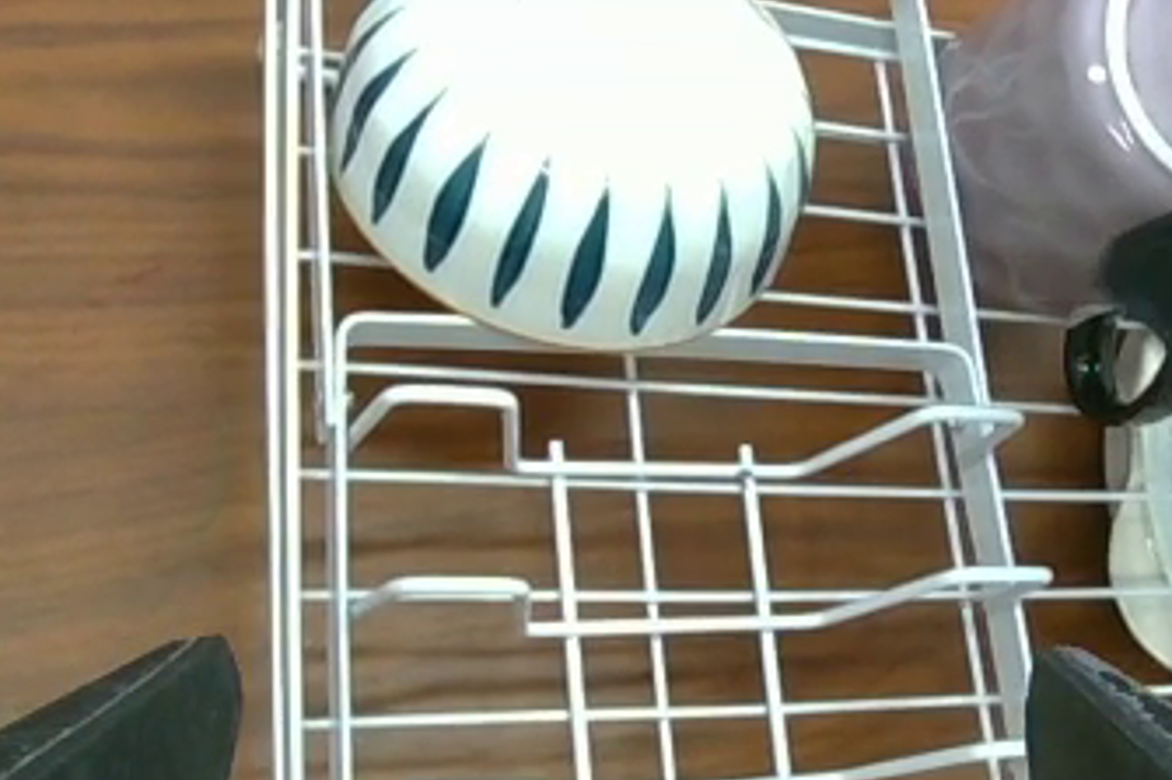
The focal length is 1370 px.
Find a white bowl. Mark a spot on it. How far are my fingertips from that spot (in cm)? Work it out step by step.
Where the fingertips would meet: pixel (625, 677), depth ~ 14.8 cm
White bowl: pixel (575, 106), depth ~ 27.5 cm
Ahead = object depth - fingertip depth = 27.5 - 14.8 = 12.7 cm
Right of the fingertips ~ -1.7 cm
Down from the fingertips ~ -9.4 cm
Total distance = sqrt(ahead**2 + right**2 + down**2) = sqrt(12.7**2 + (-1.7)**2 + (-9.4)**2) = 15.9 cm
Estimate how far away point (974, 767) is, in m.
0.379
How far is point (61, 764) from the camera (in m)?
0.107
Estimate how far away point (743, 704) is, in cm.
35.8
